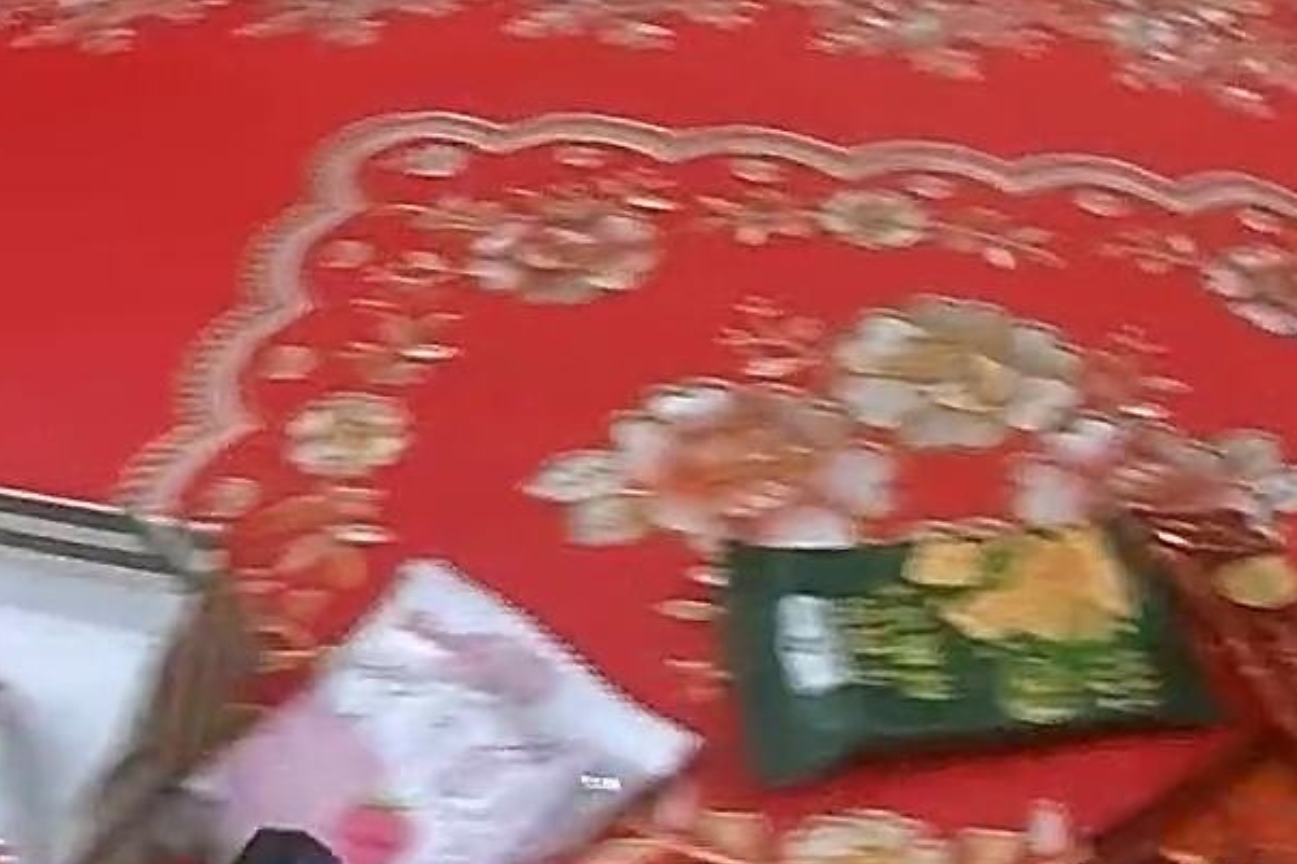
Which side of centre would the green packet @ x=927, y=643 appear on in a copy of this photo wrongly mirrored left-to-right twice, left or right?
Right

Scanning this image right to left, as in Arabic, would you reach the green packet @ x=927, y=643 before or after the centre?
Before

